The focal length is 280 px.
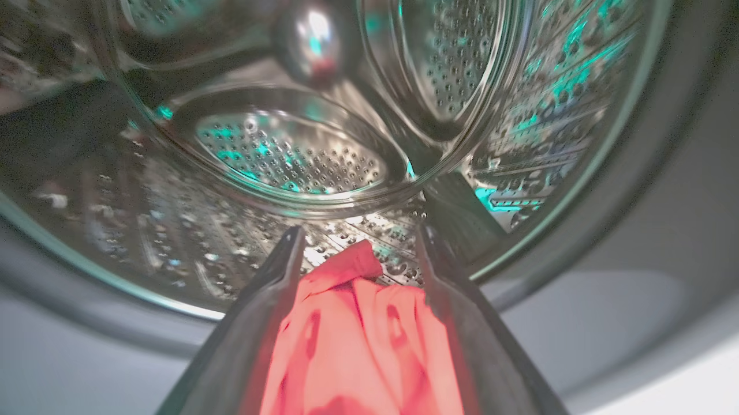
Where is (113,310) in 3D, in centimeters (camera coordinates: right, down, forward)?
(-14.6, 6.4, 15.7)

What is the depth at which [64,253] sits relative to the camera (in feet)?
0.49

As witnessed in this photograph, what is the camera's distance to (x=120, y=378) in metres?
0.14

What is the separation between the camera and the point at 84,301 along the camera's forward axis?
0.15m

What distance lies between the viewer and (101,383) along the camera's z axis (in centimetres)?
13.0

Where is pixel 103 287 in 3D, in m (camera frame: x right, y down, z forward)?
(-0.154, 0.052, 0.160)

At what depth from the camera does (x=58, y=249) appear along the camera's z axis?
0.15 m

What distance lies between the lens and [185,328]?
0.583 ft

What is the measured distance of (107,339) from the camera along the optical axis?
14.5 centimetres

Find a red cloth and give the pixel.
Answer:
(352,335)

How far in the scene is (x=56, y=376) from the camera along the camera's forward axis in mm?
118

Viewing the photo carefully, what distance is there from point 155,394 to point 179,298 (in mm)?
61
